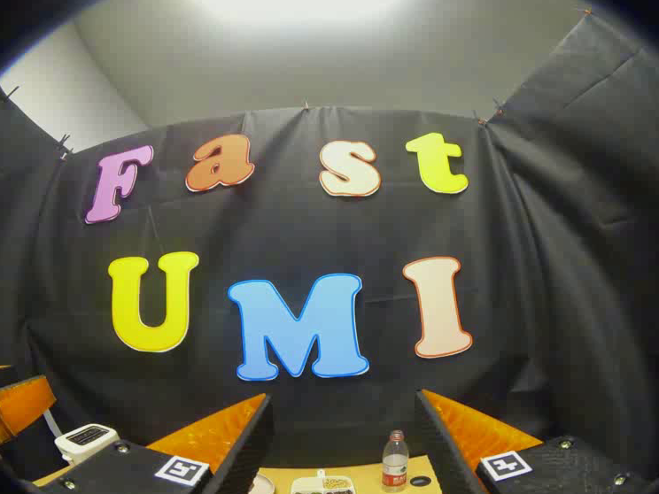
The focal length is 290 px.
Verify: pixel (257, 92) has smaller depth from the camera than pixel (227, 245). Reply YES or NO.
NO
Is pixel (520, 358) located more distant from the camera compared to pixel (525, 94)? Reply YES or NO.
NO
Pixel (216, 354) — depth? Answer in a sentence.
The depth is 27.3 inches.
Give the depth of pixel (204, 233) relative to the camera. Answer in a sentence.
It's roughly 30.5 inches from the lens.
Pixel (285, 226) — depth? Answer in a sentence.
Its depth is about 31.8 inches.
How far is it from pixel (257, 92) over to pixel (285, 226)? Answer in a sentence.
I'd say 71.3 inches.
